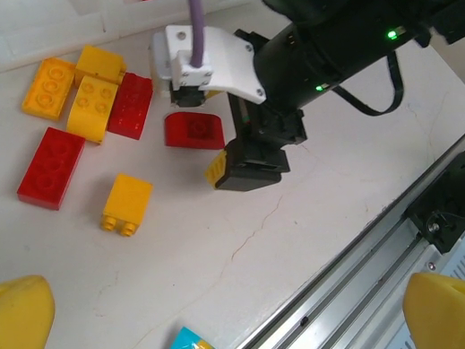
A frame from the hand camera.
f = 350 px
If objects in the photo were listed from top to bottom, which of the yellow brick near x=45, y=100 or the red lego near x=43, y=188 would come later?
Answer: the red lego
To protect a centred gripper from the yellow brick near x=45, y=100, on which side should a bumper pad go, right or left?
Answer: left
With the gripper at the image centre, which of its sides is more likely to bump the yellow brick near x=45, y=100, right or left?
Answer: left
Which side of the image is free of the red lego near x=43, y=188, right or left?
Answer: right
